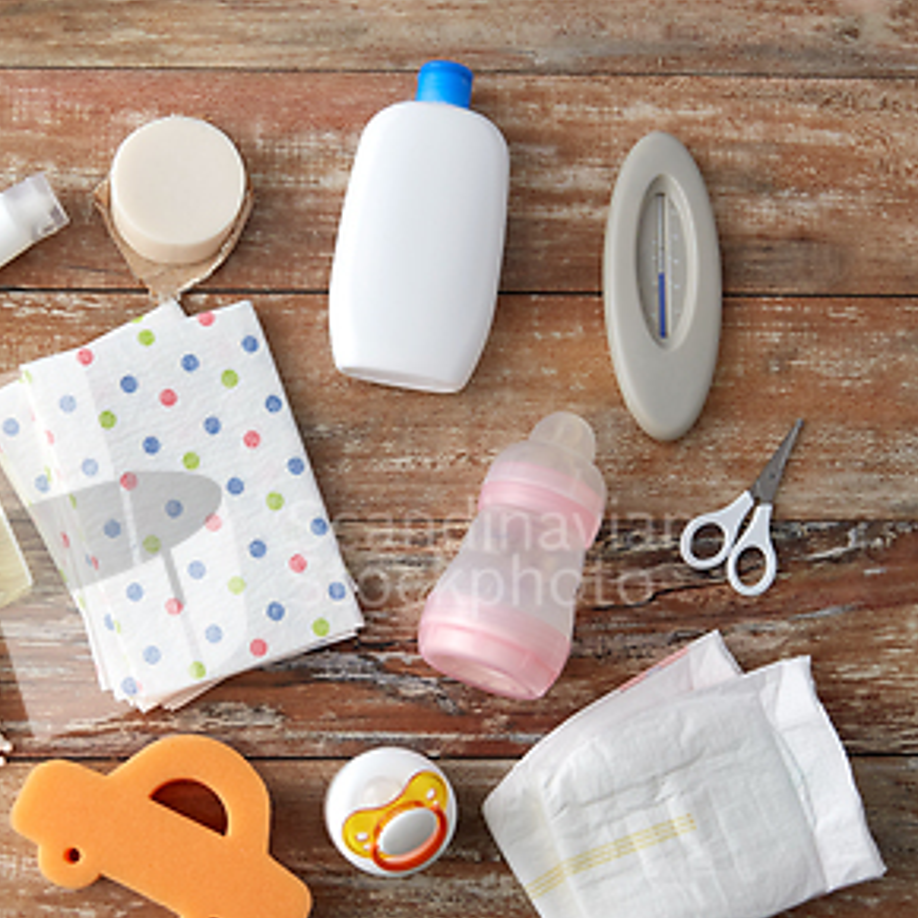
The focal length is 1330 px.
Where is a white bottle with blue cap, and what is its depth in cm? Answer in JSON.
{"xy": [422, 238], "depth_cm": 70.5}
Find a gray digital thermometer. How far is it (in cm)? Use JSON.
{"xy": [663, 286], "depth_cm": 74.4}
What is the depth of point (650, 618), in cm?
73.3
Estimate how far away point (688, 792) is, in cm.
69.5
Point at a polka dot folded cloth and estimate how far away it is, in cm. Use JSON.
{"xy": [175, 501], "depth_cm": 72.4}
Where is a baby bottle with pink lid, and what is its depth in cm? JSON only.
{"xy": [520, 565], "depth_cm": 70.3}
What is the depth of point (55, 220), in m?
0.733
